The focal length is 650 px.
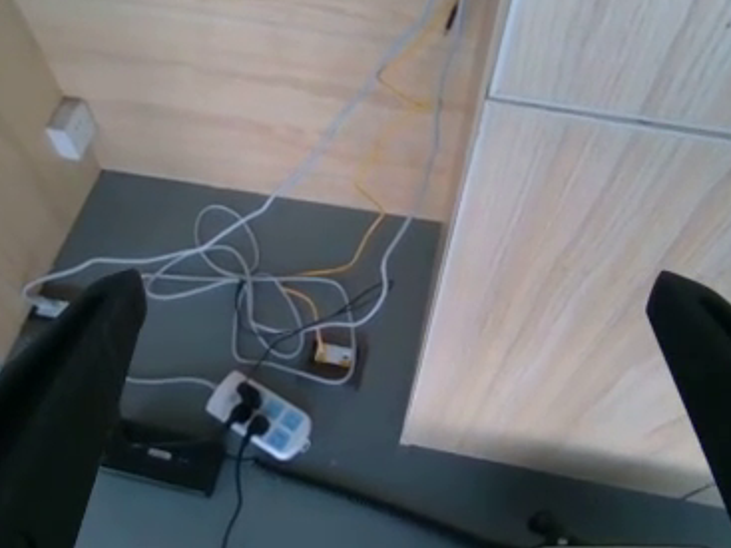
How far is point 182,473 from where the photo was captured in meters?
0.99

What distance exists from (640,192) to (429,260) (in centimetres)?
74.7

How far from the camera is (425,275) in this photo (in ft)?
3.92

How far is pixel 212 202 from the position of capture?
1.25 meters

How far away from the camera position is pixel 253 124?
3.669 feet

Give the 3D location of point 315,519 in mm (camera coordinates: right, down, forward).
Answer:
(-73, 371, 986)

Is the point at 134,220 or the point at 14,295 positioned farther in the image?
the point at 134,220

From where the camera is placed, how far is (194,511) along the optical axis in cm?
98.7

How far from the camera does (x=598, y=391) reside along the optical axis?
2.420 feet

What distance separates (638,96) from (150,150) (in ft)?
3.26

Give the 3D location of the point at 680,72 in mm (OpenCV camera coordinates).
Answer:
(179, -113, 385)

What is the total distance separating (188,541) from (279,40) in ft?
2.44

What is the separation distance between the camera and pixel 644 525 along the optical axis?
1.00 m

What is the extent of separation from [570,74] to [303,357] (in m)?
0.79

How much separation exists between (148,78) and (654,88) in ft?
2.88

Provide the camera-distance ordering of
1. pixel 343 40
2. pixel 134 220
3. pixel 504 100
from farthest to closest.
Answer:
1. pixel 134 220
2. pixel 343 40
3. pixel 504 100

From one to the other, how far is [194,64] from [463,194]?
26.82 inches

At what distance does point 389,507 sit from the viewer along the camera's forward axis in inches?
39.25

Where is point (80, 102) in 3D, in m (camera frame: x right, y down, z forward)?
(-0.482, -0.290, 1.142)

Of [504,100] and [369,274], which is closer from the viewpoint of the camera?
[504,100]

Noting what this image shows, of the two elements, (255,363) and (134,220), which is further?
(134,220)

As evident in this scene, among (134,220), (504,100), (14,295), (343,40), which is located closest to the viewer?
(504,100)

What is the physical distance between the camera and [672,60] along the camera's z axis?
38.0cm
